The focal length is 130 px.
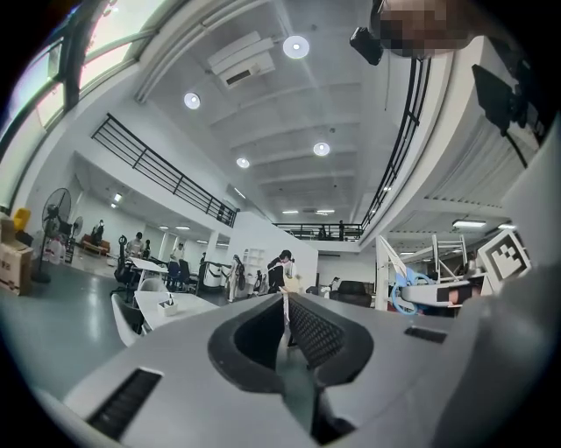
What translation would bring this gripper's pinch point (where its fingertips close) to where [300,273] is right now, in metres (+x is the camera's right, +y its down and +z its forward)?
(0.603, 1.523, 4.098)

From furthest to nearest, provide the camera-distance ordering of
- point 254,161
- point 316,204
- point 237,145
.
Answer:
1. point 316,204
2. point 254,161
3. point 237,145

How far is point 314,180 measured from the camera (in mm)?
6588

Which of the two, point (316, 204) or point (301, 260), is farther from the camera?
point (316, 204)

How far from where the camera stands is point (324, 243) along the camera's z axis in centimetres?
547.3

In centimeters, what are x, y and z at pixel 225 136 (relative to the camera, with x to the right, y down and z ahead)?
(-231.6, -369.9, 462.2)

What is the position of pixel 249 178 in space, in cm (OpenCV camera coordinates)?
(-174.5, -254.8, 679.6)

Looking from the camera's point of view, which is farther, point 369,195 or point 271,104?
point 369,195

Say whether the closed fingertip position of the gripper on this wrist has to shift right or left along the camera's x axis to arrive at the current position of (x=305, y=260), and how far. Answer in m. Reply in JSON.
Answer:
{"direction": "right", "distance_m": 0.788}

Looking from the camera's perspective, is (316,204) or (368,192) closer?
(368,192)

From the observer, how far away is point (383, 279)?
2.675 meters

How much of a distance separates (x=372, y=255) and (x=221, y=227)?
6.935 m

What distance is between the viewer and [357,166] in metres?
5.037

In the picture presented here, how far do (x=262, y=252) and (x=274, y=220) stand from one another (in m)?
5.180

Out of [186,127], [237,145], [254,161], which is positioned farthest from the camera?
[254,161]

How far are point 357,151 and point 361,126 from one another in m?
1.192

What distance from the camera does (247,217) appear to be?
5561 mm

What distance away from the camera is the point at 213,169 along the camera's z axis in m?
4.773

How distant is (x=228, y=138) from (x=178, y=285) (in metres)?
5.913

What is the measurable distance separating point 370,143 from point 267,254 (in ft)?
18.560

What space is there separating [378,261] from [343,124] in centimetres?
449.5

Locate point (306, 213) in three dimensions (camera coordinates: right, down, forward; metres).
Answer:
(1.780, -0.937, 9.428)

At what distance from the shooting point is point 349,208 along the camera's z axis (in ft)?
27.110

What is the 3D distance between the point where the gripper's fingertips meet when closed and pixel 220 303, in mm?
4024

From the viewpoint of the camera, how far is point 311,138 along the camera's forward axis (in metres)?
4.468

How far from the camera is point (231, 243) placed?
17.463 ft

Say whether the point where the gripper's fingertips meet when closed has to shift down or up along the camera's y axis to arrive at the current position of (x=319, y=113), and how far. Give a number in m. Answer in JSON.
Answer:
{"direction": "up", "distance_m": 3.764}
